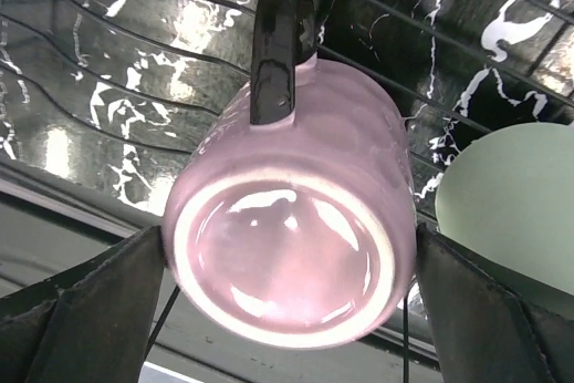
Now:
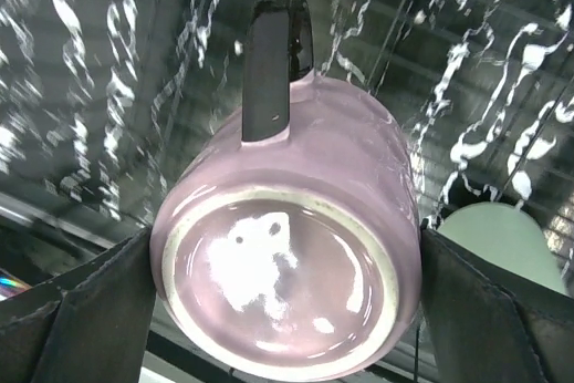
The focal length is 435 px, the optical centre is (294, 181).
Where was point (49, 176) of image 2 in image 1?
out of view
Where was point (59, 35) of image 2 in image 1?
out of view
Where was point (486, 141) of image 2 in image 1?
[545, 15]
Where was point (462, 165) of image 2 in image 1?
[499, 57]
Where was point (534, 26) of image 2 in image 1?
out of view
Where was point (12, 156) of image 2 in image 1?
out of view
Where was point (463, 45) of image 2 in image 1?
out of view
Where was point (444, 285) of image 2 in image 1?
on the gripper
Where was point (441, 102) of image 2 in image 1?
out of view
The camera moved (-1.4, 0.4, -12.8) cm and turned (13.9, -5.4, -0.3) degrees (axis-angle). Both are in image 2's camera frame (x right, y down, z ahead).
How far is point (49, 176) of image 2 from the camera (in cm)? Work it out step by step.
In image 1: out of view, so can't triangulate
Depth ≈ 42.8 cm
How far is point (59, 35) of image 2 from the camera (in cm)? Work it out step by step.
In image 1: out of view, so can't triangulate
Depth ≈ 37.4 cm
